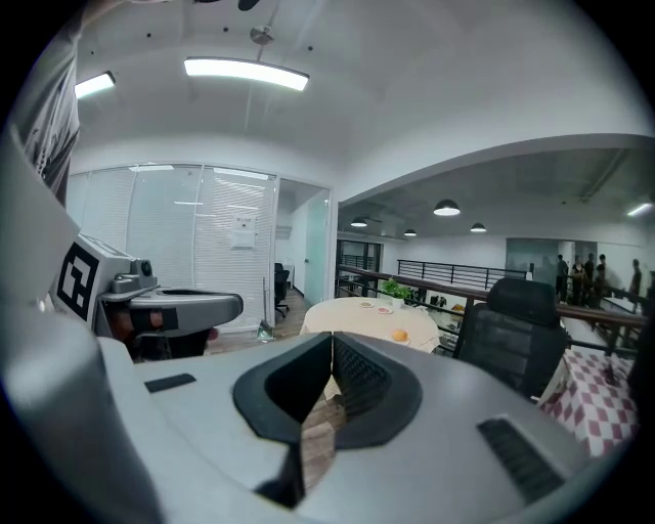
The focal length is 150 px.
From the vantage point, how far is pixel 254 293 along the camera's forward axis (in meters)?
2.101

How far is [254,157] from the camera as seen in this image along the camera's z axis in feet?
6.467

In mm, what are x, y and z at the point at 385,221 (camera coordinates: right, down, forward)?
(2081, -1411, 5643)

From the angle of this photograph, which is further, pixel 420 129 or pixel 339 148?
pixel 339 148

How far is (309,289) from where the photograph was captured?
10.712 ft

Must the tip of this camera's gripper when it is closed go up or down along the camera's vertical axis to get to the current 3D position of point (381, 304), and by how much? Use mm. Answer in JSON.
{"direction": "down", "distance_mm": 398}

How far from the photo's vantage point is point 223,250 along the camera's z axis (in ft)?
6.170

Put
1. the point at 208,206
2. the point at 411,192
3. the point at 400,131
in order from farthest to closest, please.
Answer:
the point at 411,192
the point at 208,206
the point at 400,131

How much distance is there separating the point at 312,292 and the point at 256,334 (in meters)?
1.375

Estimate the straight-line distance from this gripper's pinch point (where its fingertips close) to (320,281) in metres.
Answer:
2.733

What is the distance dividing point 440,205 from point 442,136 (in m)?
1.788

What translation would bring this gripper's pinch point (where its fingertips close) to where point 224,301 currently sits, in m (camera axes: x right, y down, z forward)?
(-0.095, -0.011, 0.022)

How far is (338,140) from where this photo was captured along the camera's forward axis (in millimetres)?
2579

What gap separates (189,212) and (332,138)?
270.9 centimetres

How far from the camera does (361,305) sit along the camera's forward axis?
1392 millimetres

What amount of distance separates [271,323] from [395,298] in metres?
1.883

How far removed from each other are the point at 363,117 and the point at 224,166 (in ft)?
7.764

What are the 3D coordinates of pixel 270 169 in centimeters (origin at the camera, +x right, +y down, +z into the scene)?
(-93.5, -138.3, 211.3)

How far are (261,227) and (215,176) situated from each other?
1022 millimetres

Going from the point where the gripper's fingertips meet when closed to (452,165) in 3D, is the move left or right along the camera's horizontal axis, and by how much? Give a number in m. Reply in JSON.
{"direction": "right", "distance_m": 1.186}

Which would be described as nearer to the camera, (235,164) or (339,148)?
(235,164)

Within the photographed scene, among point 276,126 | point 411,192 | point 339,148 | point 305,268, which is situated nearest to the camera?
point 276,126

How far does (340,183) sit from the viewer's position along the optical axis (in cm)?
271.0

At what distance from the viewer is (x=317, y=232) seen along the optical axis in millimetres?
2972

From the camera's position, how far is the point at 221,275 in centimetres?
188.0

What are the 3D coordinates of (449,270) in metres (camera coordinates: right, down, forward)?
(5.351, 0.557, 5.942)

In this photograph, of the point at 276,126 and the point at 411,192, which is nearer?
the point at 276,126
